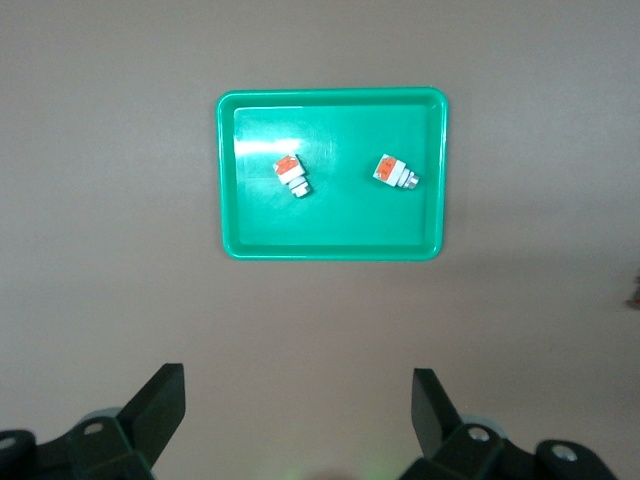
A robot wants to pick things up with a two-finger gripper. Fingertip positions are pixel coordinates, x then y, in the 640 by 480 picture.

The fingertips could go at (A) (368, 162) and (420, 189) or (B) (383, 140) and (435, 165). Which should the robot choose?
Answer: A

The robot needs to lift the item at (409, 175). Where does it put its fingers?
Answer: [[386, 191], [404, 157]]

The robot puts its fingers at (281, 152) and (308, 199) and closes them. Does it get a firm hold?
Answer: Yes

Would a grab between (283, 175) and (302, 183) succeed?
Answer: No

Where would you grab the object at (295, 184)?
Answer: [[278, 186], [310, 167]]

